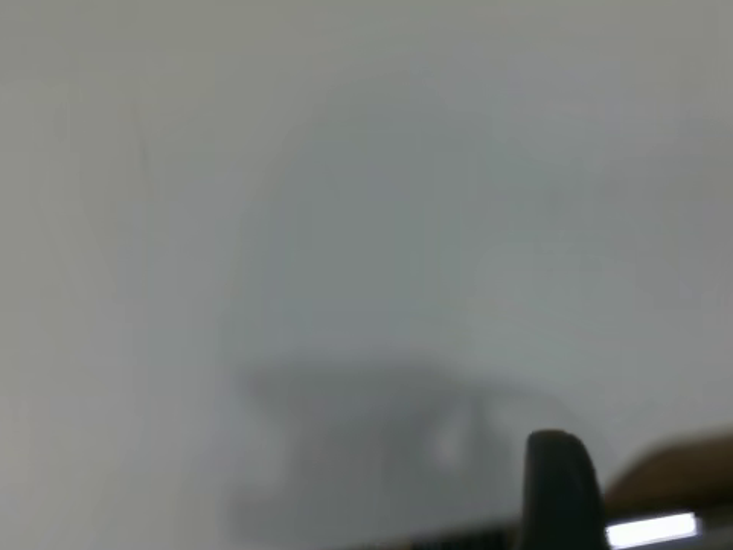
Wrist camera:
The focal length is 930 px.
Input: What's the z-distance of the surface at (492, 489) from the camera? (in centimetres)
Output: The camera is 47.0 cm from the surface at (492, 489).
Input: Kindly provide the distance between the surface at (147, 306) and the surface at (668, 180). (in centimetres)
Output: 27.7 cm
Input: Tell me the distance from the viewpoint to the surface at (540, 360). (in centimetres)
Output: About 47.5 cm from the camera.
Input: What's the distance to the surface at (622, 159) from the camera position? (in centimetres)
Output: Estimated at 48.3 cm.
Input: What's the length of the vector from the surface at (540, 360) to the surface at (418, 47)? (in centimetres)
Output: ~17.6 cm
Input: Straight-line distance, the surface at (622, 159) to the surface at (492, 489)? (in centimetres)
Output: Looks like 18.4 cm.
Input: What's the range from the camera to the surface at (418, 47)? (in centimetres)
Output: About 49.4 cm from the camera.
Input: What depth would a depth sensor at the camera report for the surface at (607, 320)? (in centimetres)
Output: I'd estimate 47.6 cm.
